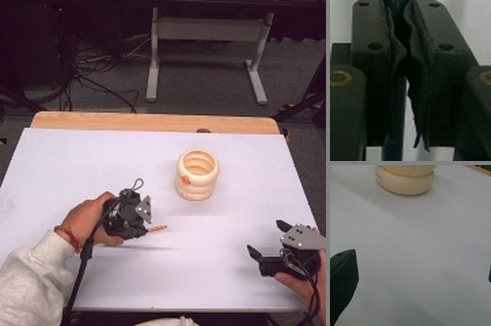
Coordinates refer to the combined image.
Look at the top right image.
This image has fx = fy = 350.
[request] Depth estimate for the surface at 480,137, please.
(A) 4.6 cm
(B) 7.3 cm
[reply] B
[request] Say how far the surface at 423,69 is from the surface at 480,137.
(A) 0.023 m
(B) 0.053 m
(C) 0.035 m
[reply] A
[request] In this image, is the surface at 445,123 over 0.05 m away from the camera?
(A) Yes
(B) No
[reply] A
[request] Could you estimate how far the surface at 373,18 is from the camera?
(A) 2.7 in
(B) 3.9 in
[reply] B
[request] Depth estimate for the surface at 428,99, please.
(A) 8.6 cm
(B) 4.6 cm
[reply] A
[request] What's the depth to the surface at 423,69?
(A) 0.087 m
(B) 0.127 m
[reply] A
